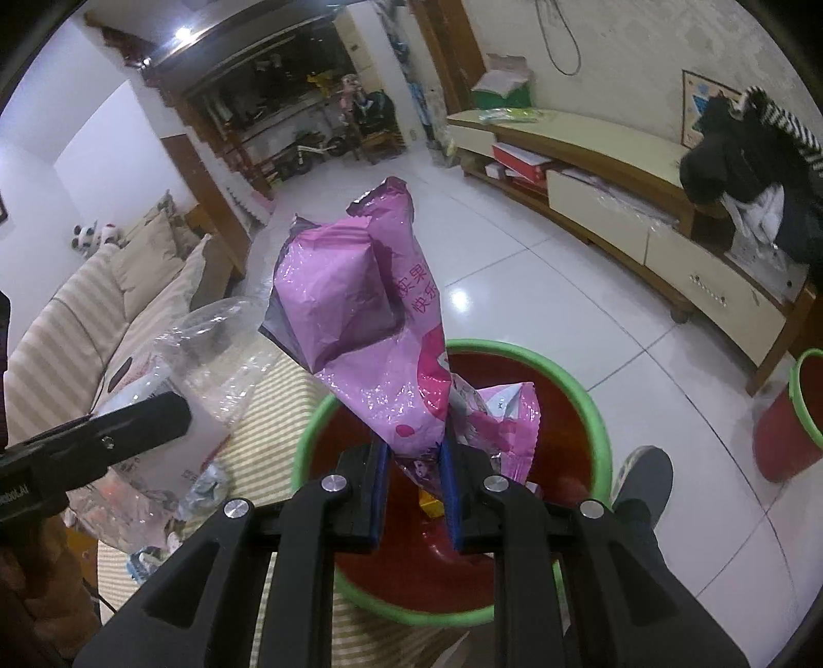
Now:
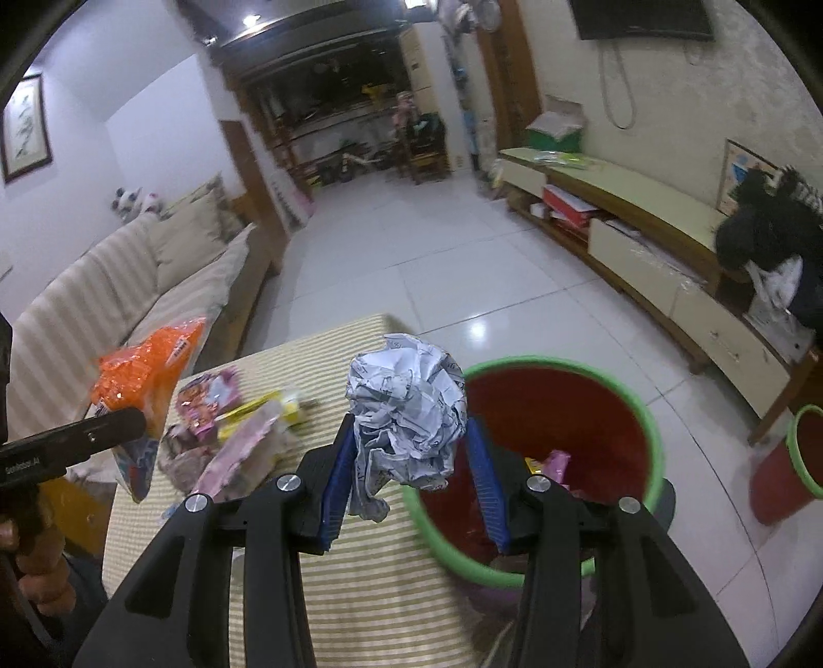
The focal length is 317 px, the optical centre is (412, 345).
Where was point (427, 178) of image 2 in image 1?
[382, 156]
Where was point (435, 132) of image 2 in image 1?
[383, 109]
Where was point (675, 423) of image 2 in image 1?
[663, 379]
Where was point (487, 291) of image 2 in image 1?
[446, 262]
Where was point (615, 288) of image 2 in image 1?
[583, 240]
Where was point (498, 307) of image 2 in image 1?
[458, 277]
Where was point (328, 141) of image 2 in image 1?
[281, 136]
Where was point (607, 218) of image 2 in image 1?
[563, 167]
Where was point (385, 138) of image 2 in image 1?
[336, 124]
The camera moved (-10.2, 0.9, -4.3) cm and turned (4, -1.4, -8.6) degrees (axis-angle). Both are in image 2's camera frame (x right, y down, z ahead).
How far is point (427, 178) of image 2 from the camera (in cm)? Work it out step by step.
Match in image 1: (382, 156)
Lens distortion: too large to triangulate
Depth by eye ≈ 285.3 cm
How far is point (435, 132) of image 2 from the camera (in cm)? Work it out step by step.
Match in image 1: (383, 109)
Lens distortion: too large to triangulate
Depth by eye ≈ 243.6 cm
